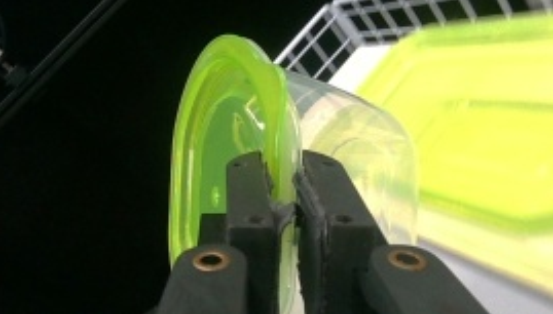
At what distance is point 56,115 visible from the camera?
109.2 centimetres

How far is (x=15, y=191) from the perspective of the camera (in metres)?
1.079

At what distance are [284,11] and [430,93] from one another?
1.157 metres

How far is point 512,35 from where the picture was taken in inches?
9.01

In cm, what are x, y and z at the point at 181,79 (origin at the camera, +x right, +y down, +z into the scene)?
(-26.7, -21.9, 123.9)

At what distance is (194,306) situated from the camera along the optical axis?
62mm

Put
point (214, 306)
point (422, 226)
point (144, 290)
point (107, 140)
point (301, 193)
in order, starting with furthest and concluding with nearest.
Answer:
1. point (144, 290)
2. point (107, 140)
3. point (422, 226)
4. point (301, 193)
5. point (214, 306)

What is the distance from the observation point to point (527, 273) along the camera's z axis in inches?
7.41

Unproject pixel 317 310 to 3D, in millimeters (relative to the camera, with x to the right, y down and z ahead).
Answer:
(7, 28, 81)

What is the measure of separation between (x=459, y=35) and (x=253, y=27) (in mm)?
1104

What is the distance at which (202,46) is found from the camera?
1.244 meters

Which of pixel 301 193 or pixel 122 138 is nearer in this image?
pixel 301 193

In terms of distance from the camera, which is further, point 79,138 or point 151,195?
point 151,195

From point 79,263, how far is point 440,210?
122.0 centimetres

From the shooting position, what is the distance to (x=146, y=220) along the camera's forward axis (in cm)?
128.0

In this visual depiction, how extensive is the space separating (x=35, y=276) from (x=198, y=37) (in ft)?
2.584

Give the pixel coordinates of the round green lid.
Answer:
(229, 138)

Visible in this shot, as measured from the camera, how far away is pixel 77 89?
1104mm
